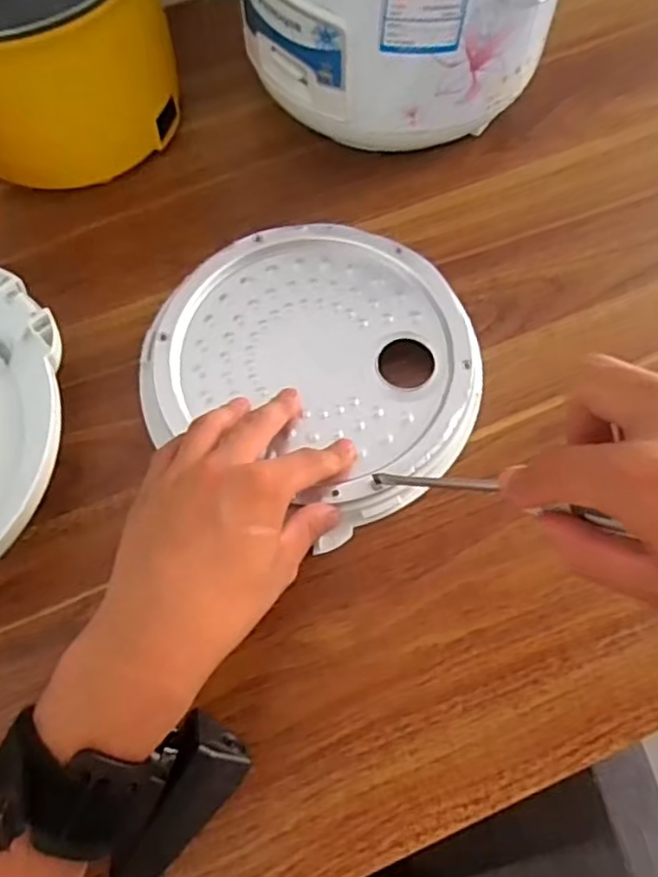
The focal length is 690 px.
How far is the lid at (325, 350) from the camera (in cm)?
40.7
